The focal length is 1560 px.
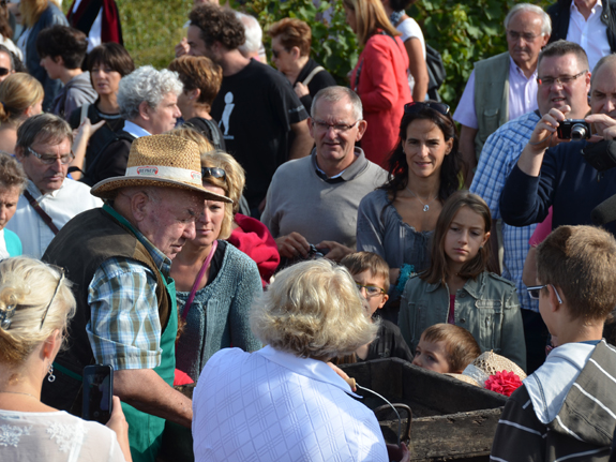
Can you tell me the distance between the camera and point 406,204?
31.2ft

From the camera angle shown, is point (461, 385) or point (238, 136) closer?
point (461, 385)

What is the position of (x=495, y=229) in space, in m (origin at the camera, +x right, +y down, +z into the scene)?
(1.22, -0.01, 10.13)

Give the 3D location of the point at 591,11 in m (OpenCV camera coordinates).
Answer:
(2.31, -1.79, 12.70)

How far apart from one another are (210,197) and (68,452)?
2.01 meters

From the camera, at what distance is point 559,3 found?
1310cm

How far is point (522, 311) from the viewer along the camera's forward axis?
367 inches

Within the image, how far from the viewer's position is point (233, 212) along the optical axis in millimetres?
7927

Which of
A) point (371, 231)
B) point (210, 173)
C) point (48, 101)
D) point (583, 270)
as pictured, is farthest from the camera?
point (48, 101)

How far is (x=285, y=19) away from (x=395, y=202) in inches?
218

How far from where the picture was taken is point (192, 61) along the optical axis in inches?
461

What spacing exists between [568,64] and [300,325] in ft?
16.6

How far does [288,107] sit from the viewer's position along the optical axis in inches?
492

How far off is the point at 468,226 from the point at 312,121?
2.16 meters

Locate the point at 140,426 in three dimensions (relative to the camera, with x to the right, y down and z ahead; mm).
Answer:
(-612, 714, 5695)

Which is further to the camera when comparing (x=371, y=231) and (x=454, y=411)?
(x=371, y=231)

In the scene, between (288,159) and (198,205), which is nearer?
(198,205)

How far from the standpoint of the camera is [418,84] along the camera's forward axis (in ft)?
45.0

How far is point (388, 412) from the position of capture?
610 cm

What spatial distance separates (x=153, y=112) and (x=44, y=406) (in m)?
6.77

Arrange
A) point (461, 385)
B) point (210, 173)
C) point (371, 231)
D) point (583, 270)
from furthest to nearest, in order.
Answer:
point (371, 231) → point (210, 173) → point (461, 385) → point (583, 270)

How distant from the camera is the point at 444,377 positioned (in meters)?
6.05

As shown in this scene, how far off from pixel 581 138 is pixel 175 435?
9.10 feet
